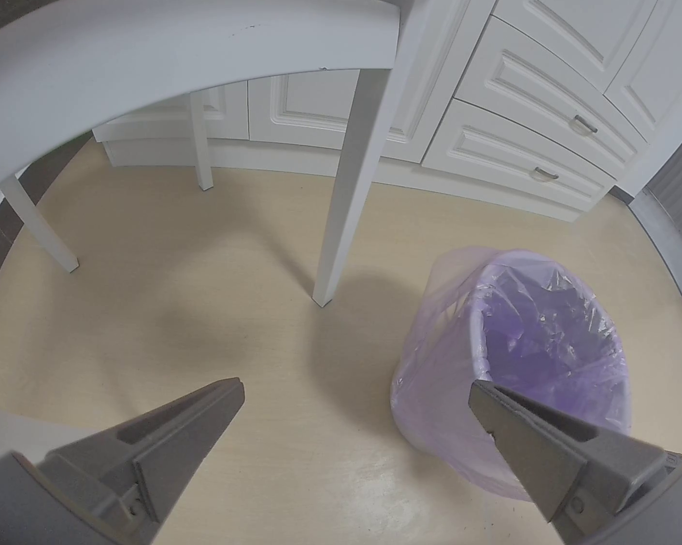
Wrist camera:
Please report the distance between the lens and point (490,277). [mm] 194mm
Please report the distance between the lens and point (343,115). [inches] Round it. 18in
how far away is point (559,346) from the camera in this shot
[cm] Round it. 22cm
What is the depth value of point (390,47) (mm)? 111mm
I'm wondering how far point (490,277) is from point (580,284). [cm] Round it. 14cm
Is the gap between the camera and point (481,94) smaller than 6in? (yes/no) no
